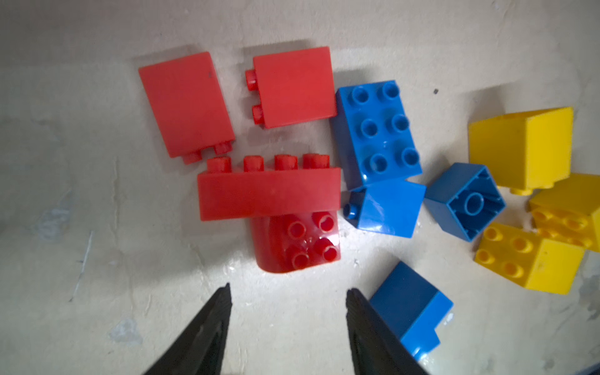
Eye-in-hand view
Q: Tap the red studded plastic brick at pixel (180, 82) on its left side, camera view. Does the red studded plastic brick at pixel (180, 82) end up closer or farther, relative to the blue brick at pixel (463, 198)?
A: closer
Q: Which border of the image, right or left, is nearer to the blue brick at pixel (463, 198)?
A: right
